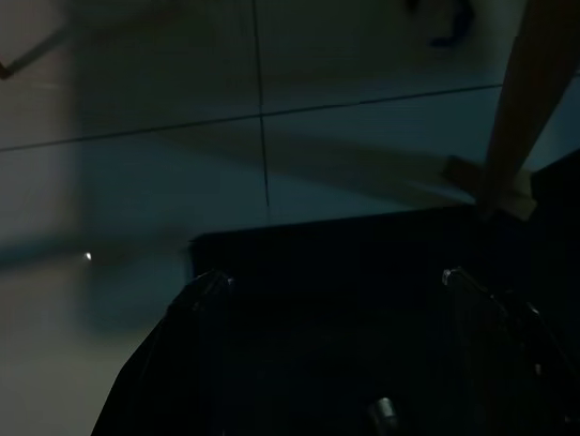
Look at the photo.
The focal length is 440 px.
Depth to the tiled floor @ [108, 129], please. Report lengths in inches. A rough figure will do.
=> approx. 32 inches
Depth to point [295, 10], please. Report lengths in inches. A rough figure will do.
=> approx. 32 inches
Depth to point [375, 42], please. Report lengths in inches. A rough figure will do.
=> approx. 32 inches
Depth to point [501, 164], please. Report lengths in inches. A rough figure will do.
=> approx. 19 inches
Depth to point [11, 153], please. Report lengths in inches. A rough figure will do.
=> approx. 33 inches
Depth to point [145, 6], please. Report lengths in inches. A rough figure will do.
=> approx. 34 inches
